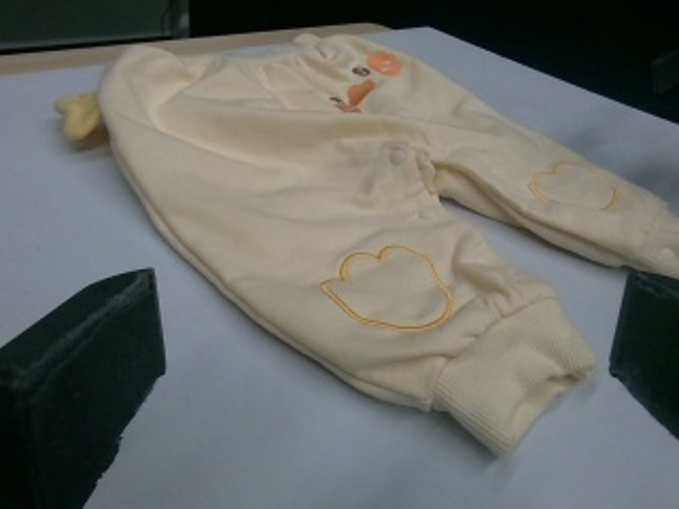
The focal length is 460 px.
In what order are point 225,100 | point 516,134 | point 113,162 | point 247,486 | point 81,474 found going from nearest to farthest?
point 81,474 → point 247,486 → point 113,162 → point 225,100 → point 516,134

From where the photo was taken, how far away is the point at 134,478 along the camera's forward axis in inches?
5.76

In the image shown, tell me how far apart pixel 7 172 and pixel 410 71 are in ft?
1.05

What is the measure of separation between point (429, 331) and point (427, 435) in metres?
0.04

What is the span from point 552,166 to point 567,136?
114 mm

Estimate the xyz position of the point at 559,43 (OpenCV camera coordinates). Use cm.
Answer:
(38.3, -36.8, 79.2)

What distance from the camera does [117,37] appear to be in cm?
161.5

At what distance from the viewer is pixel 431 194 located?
28.4 centimetres

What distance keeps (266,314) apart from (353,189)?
111 millimetres

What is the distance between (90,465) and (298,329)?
120mm

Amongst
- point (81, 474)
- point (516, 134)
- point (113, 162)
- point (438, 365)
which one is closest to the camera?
point (81, 474)

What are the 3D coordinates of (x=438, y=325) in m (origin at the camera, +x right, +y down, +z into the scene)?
(0.042, 0.030, 0.194)

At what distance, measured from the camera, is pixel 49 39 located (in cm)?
148.7

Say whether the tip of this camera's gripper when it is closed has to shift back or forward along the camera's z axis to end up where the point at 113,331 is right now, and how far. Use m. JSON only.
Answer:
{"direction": "back", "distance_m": 0.043}

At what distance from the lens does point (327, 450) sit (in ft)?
0.54

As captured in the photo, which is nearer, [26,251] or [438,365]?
[438,365]

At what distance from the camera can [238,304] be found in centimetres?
20.0

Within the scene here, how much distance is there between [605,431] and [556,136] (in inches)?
12.38

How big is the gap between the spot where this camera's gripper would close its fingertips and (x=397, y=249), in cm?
12.7

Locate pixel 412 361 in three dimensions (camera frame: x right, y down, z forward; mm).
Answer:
(28, 41, 174)

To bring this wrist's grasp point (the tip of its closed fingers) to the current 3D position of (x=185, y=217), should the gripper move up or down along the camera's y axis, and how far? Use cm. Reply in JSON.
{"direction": "up", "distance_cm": 2.6}

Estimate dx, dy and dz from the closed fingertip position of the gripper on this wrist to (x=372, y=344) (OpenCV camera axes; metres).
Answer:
(0.002, 0.028, 0.067)

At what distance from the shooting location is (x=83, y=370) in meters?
0.07

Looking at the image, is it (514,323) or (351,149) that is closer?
(514,323)

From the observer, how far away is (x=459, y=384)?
171 mm

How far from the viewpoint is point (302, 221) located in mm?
242
